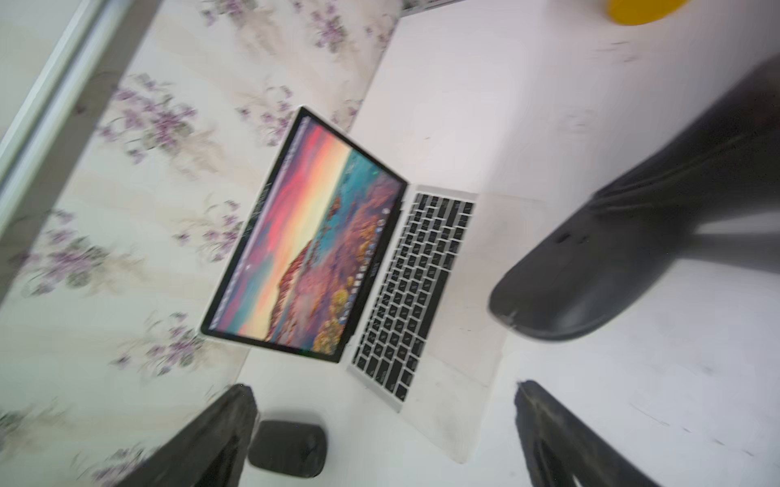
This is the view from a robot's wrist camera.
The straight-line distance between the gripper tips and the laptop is 34 centimeters.
